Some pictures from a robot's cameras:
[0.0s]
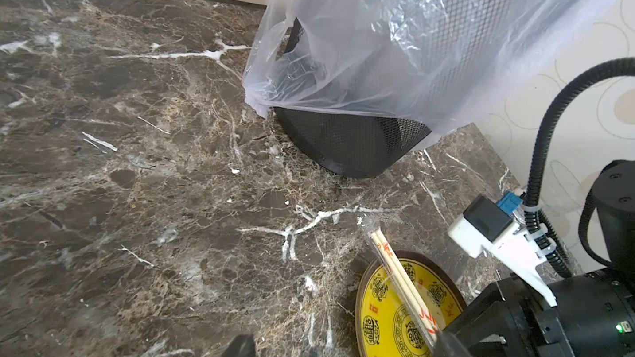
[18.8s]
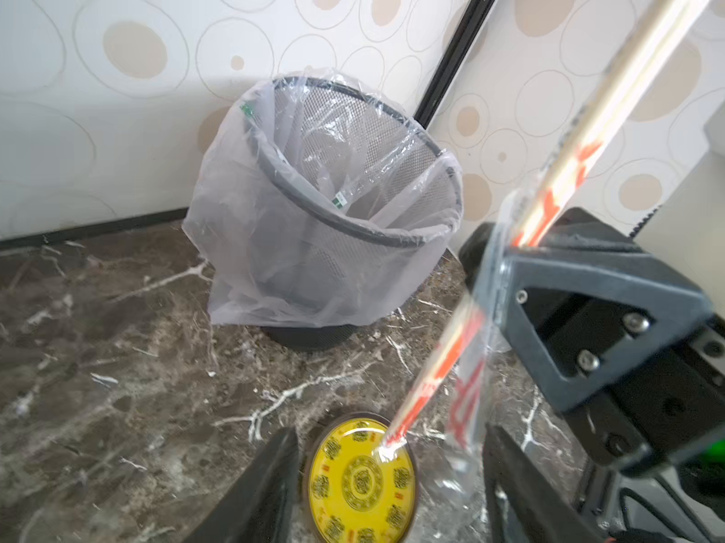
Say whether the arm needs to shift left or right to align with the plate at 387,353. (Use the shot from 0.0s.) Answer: right
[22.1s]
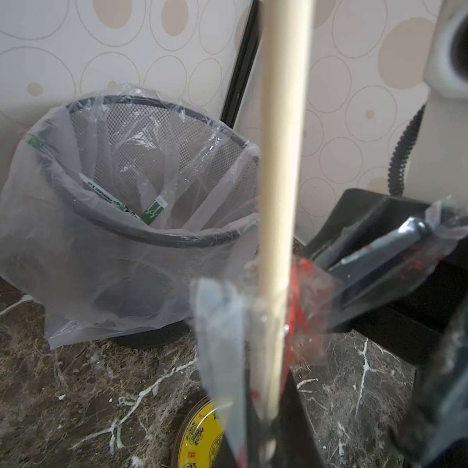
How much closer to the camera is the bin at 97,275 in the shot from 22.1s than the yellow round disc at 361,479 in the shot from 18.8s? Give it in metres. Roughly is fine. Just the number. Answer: 0.15
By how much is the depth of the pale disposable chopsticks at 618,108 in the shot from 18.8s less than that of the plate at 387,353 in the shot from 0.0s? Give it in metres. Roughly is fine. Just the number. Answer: 0.19
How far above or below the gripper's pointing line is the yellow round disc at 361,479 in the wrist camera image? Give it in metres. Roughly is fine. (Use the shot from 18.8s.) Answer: down: 0.31
